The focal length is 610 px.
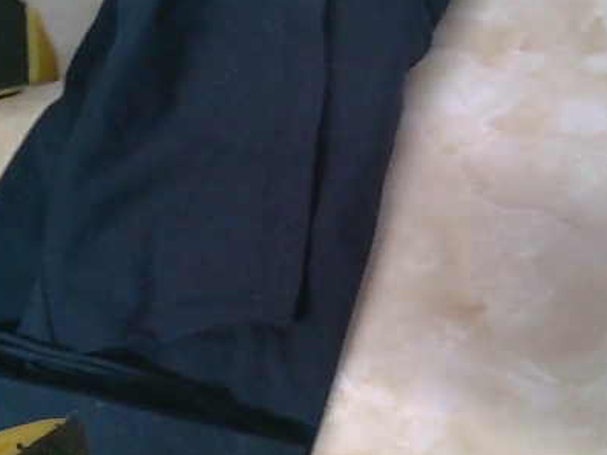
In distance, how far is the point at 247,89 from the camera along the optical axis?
10.85 inches

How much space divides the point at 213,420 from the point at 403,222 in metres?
0.11

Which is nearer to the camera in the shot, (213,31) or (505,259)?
(505,259)

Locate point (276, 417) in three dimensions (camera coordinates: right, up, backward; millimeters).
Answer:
(-9, -68, -219)

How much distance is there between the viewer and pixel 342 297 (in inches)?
9.11

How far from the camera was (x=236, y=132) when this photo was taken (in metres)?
0.27

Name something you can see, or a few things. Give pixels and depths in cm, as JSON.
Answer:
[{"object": "navy shirt", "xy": [210, 140], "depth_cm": 27.0}]

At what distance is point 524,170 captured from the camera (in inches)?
9.65

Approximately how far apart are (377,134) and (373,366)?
97 mm

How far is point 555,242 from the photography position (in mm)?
229

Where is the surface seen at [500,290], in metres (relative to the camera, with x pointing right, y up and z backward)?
(0.076, -0.024, -0.227)

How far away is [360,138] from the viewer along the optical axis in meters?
0.26

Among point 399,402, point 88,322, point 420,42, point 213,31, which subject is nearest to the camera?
point 399,402

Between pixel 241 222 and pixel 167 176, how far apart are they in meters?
0.04

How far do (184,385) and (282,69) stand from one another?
144mm

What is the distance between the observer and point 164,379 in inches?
8.96

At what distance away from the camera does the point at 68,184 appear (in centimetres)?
26.7

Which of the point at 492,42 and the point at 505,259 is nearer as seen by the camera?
the point at 505,259
